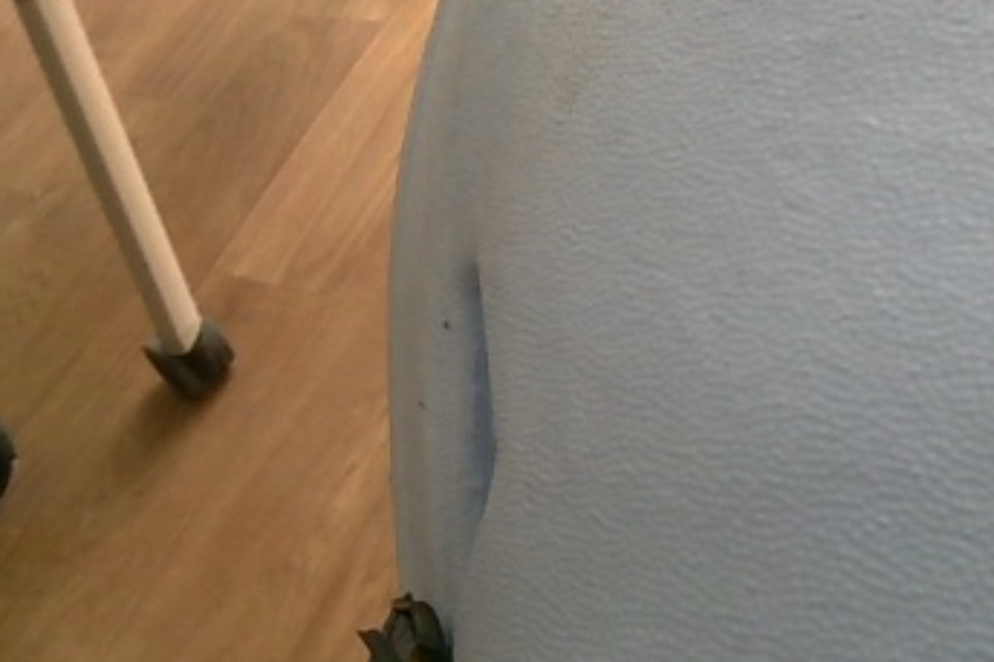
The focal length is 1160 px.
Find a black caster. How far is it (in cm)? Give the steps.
Location: (195, 371)
Edges: (165, 378), (230, 345)
Size in the image = √((230 - 165)² + (378 - 345)²) = 73 px
Actual size ≈ 4.5 cm
Depth = focal length × actual size / size in the image = 1160 × 4.5 / 73 = 71.5 cm
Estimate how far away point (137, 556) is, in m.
0.708
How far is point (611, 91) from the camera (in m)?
0.076
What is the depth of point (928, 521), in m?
0.061
